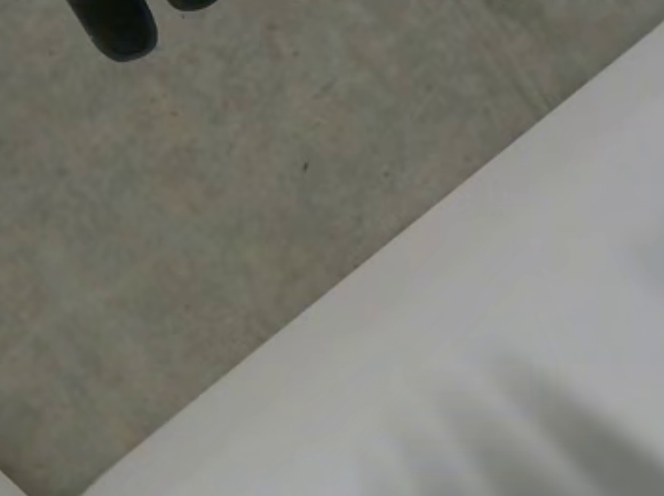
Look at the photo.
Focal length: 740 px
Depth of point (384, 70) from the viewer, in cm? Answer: 64.5
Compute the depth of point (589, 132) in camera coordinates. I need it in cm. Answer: 55.6
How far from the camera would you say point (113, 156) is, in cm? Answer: 62.9
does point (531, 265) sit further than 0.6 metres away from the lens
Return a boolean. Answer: false
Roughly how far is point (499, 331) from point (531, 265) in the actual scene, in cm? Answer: 5.9
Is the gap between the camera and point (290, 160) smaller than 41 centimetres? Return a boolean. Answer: false
